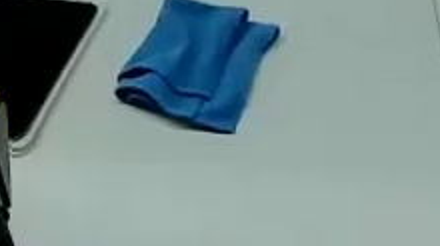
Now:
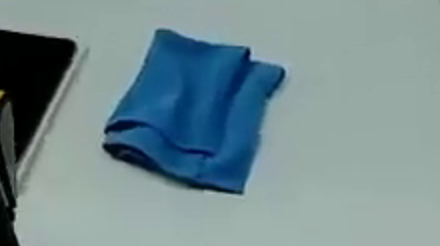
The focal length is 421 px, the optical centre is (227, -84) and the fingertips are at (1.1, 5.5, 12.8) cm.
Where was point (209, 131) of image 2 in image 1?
[208, 78]
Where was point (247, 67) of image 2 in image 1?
[245, 25]
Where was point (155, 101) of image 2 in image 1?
[163, 53]
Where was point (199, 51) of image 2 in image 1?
[203, 11]
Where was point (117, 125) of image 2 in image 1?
[128, 72]
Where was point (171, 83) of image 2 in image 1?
[177, 38]
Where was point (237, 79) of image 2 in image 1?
[236, 35]
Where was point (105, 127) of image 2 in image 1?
[118, 74]
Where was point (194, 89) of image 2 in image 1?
[198, 43]
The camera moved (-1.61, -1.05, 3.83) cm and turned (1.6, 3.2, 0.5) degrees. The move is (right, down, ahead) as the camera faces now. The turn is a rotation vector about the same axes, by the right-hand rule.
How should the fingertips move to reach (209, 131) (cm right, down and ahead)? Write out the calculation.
In image 1: (208, 78)
Lens distortion: too large to triangulate
Depth by eye ≈ 23.3 cm
Right of the camera ≈ -1.1 cm
Down from the camera ≈ 13.1 cm
Offset = (right, down, depth) − fingertips = (-1.1, 13.1, 23.3) − (1.1, 5.5, 12.8) = (-2.2, 7.6, 10.5) cm
If I closed now, would that point be between the fingertips? no
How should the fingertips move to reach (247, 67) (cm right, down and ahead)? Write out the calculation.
In image 1: (245, 25)
Lens distortion: too large to triangulate
Depth by eye ≈ 27.7 cm
Right of the camera ≈ 1.4 cm
Down from the camera ≈ 10.4 cm
Offset = (right, down, depth) − fingertips = (1.4, 10.4, 27.7) − (1.1, 5.5, 12.8) = (0.3, 4.9, 14.9) cm
If I closed now, would that point be between the fingertips? no
